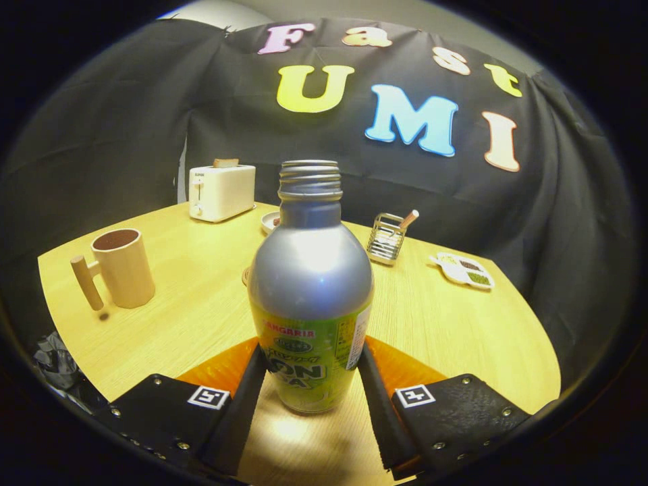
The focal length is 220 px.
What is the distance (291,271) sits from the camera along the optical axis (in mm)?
84

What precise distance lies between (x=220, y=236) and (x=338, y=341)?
19.03 inches

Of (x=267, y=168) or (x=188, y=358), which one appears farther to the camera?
(x=267, y=168)

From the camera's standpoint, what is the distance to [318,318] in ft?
0.273

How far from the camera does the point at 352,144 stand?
2.370 ft

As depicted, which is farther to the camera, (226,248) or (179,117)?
(179,117)

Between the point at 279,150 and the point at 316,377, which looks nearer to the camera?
the point at 316,377

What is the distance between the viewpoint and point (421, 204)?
71.5 centimetres

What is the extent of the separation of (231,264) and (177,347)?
0.694ft

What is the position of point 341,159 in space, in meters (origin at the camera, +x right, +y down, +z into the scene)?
(0.068, -0.348, 0.752)

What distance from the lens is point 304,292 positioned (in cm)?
8.2

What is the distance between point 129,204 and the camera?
727 millimetres

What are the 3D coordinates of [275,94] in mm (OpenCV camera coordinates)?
(-197, -745, 730)

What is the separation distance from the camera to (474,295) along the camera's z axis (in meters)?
0.369

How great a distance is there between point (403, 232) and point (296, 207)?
0.404 m

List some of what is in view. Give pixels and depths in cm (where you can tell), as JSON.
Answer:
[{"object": "wooden cup", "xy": [121, 267]}, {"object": "bottle", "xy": [311, 296], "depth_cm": 8.2}, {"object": "wooden tabletop", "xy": [455, 337], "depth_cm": 25.7}, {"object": "small wire rack", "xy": [387, 237]}, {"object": "flat coaster", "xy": [246, 277]}, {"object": "white toaster", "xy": [221, 192], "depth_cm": 53.7}]

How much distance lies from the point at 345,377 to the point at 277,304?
3.17 inches

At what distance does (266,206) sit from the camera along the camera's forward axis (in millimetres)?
772
